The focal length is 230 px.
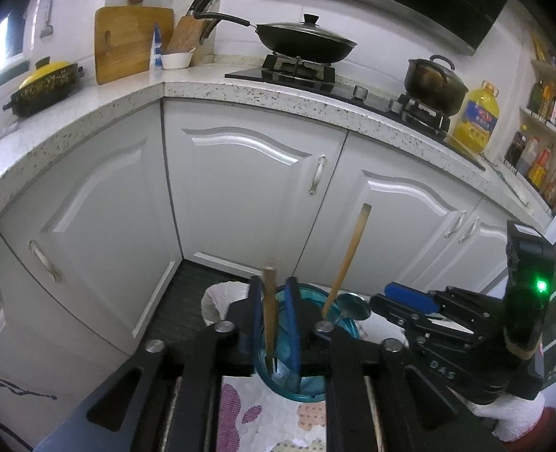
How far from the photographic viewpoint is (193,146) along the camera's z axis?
0.528 metres

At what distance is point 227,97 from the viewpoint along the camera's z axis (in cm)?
40.9

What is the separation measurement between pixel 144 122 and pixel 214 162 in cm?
21.4

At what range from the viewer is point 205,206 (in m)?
0.666

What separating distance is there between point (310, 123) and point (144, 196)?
0.455 meters

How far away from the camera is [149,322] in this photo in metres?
0.703

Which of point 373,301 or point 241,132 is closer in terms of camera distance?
point 373,301

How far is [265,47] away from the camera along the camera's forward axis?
0.752 meters

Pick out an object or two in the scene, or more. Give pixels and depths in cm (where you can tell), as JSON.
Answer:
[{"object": "pot", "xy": [435, 83], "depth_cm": 45.1}, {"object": "wok", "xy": [304, 39], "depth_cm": 45.8}, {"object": "oil bottle", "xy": [477, 116]}, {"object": "wooden-handled fork", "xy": [269, 313]}, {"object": "speckled counter", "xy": [238, 92], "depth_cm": 39.9}, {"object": "metal spoon", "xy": [353, 309], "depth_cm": 21.4}]

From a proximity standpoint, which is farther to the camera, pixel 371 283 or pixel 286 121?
pixel 371 283

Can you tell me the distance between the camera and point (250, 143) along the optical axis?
0.501 meters

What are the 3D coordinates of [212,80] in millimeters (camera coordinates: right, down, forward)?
(-143, -325, 411)

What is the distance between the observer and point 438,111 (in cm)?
50.9

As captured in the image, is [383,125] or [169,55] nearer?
[383,125]

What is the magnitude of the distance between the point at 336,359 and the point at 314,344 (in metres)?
0.014

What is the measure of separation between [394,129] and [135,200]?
0.622m

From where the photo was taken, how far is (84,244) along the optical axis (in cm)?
32.8

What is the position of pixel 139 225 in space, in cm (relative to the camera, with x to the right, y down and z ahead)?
(-37.9, -0.4, 53.6)
